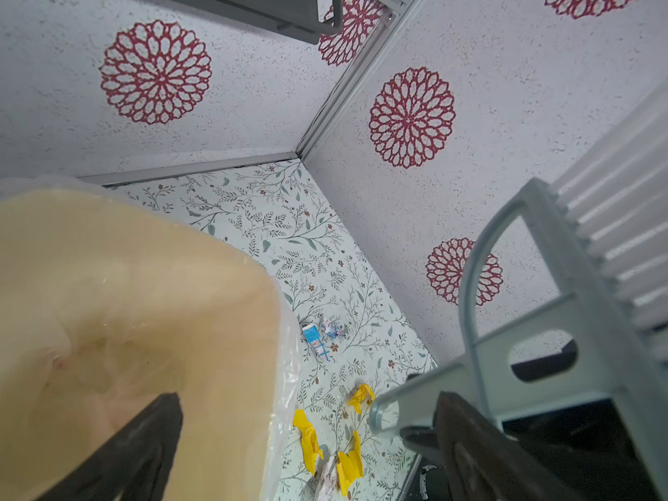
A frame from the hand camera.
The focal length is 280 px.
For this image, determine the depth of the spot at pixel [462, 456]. 3 inches.
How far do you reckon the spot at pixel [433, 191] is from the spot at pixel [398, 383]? 17 inches.
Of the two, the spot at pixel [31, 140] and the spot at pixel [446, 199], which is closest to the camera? The spot at pixel [31, 140].
